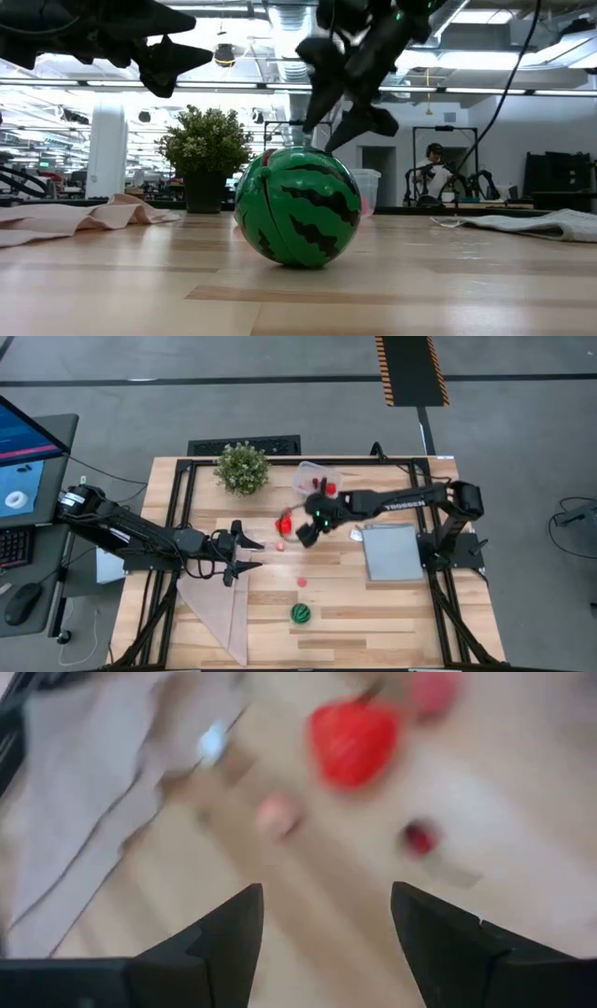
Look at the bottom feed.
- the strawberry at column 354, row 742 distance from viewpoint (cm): 17.7
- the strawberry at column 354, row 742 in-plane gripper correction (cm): right 2.2, up 4.8
